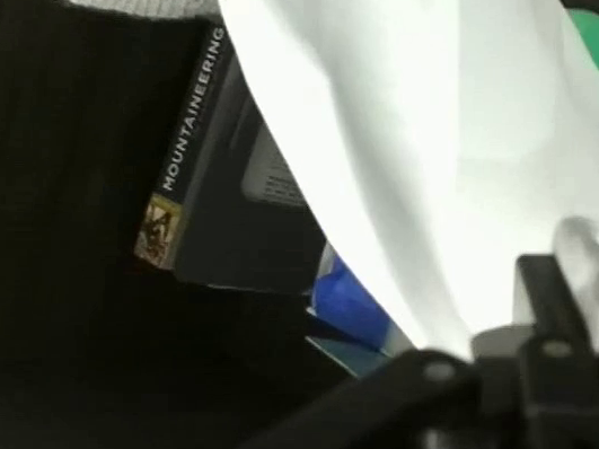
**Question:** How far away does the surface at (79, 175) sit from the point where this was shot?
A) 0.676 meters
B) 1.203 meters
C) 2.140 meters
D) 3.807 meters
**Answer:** A)

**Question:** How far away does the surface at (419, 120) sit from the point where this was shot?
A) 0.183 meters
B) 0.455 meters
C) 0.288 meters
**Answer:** A)

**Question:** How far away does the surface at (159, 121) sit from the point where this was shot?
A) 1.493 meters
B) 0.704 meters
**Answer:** B)

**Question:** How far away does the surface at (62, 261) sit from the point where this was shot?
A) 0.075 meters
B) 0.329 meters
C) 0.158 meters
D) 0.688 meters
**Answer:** D)

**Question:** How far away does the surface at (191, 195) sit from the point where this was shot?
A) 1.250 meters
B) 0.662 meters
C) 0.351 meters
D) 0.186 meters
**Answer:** B)

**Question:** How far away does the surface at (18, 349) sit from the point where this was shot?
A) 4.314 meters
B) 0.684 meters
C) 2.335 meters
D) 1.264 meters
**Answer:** B)

